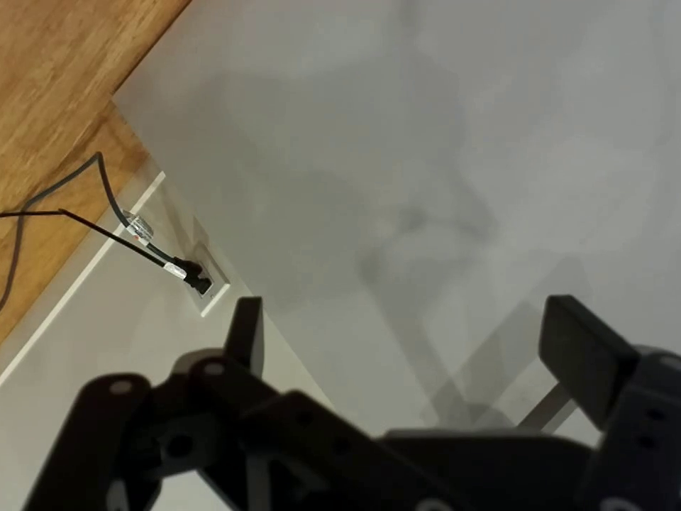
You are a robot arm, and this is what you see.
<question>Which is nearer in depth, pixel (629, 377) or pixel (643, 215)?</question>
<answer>Pixel (629, 377)</answer>
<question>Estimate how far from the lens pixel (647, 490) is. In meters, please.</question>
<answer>Roughly 0.076 m</answer>
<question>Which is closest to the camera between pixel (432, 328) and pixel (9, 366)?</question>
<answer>Pixel (432, 328)</answer>
